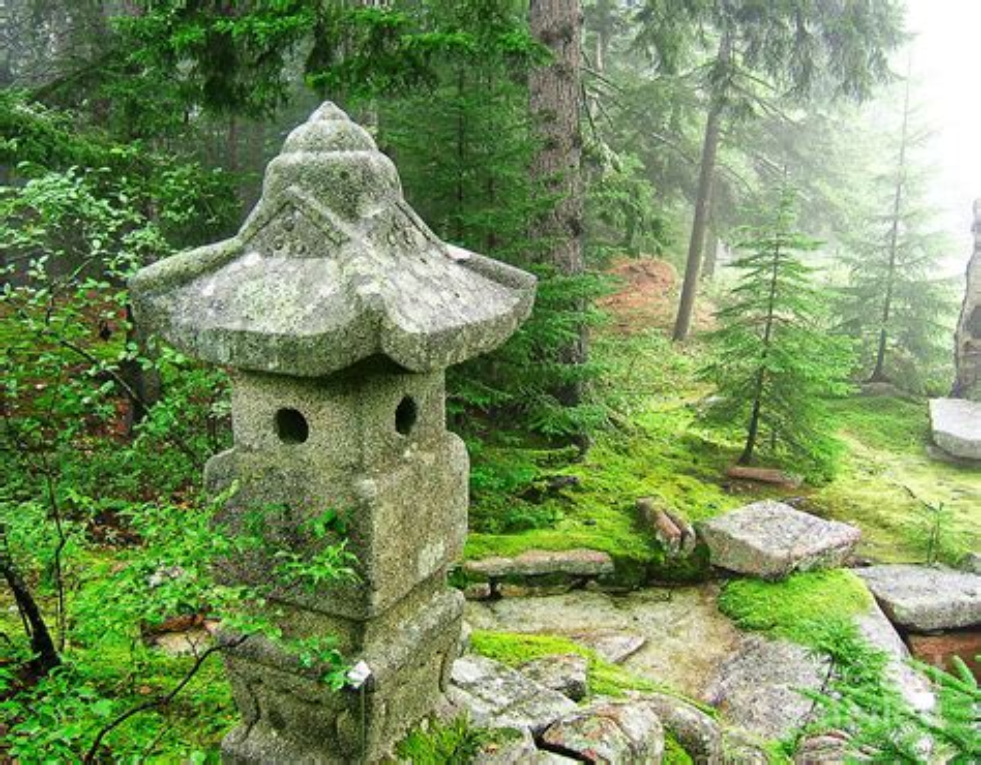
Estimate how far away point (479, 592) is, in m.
6.270
